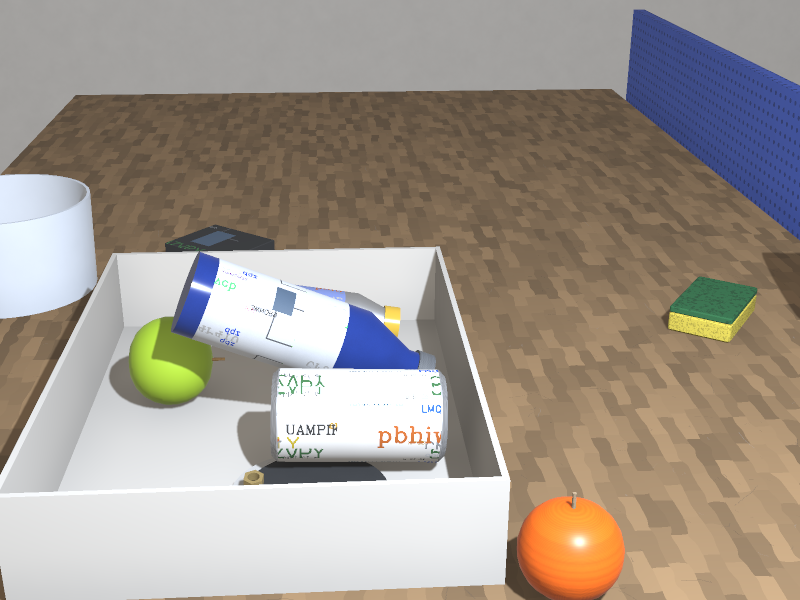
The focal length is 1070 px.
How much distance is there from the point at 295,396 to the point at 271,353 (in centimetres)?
5.8

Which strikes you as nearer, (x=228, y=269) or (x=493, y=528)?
(x=493, y=528)

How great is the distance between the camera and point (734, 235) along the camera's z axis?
125.5 centimetres

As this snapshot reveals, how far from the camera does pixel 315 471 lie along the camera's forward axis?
75.6 centimetres

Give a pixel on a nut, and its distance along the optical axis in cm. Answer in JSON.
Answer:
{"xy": [253, 476], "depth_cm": 74.0}

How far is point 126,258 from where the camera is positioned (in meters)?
0.976

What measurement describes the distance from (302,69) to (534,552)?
3.191 metres

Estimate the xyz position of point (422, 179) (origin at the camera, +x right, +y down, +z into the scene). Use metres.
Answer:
(0.031, -0.164, 1.461)

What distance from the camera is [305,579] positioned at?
64.7 centimetres

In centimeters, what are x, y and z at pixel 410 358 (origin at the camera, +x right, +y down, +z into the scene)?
(0.8, 4.5, 81.8)

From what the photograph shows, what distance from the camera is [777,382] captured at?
910 millimetres

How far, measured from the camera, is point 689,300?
1.010 meters

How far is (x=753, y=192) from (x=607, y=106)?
0.485 m

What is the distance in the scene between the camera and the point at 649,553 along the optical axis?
2.258 feet

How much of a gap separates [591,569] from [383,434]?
0.599 feet

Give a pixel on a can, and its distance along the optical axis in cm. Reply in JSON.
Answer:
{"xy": [358, 415], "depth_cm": 73.2}

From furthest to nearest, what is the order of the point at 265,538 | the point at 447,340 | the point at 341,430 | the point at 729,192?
the point at 729,192
the point at 447,340
the point at 341,430
the point at 265,538

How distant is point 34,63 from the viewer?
3.521 m

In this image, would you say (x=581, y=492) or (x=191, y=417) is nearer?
(x=581, y=492)
